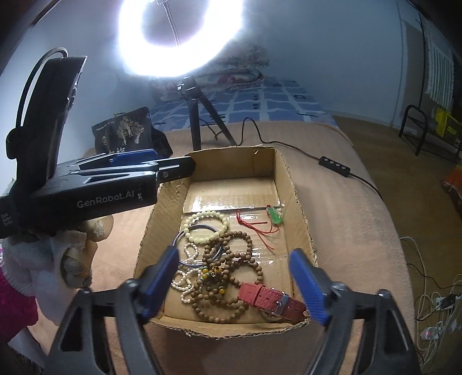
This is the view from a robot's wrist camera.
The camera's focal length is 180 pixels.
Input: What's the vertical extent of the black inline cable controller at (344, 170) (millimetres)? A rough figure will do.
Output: 16
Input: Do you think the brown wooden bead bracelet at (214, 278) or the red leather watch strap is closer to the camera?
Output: red leather watch strap
